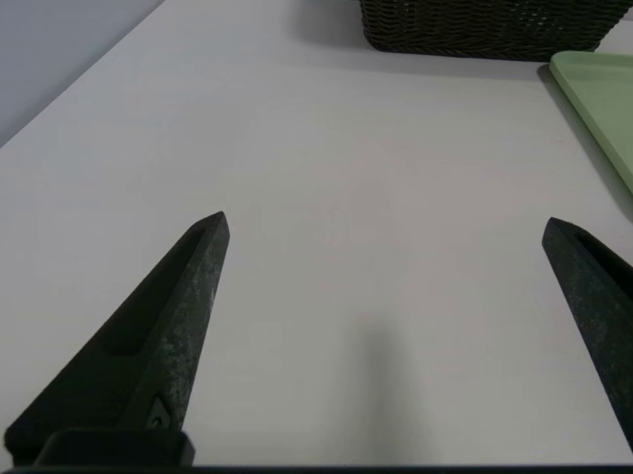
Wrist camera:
What's the range from the camera to the point at (612,281) in centimeters? Use a full sentence.
The distance from the camera to the point at (612,281) comes out to 8.8 centimeters.
Measure the straight-line distance from the point at (356,188) to the point at (117,22). Use centimeters. Use a full sentence.
Going straight from the point at (356,188) to the point at (117,22) covers 33.8 centimeters.
Is the camera more than 50 centimeters away from the point at (222,108)? Write 1 for yes and 0 for no.
0
Checking: how far is the point at (356,188) from my camera right now in centimeters? Tell me briefly.
The depth at the point at (356,188) is 27.1 centimeters.
Now find how far the point at (369,243) is from the point at (612,281). Use centimeters. Use a full sentence.
The distance separating the point at (612,281) and the point at (369,243) is roughly 15.3 centimeters.
I want to know how far the point at (622,106) is from the camera. Use centimeters. Use a full sentence.
The distance from the camera to the point at (622,106) is 34.7 centimeters.
If I'm looking through this camera, how far away is the point at (312,63) in centimeters? Use a full sentence.
The point at (312,63) lies at roughly 40.8 centimeters from the camera.
What distance is the point at (369,243) from the camera at in centimeters? Use a full sentence.
Looking through the camera, the point at (369,243) is about 23.7 centimeters away.
